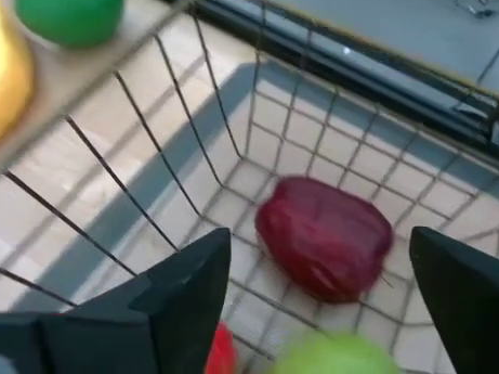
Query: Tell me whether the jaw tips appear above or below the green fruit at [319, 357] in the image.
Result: above
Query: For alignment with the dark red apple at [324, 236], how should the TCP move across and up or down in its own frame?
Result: right 1.0 centimeters / down 3.8 centimeters
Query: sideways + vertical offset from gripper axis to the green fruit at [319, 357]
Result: right 0.5 centimeters / down 8.0 centimeters
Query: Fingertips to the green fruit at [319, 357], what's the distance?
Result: 8.5 centimeters
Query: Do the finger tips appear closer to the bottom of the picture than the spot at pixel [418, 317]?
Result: no
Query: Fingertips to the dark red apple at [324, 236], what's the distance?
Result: 7.9 centimeters
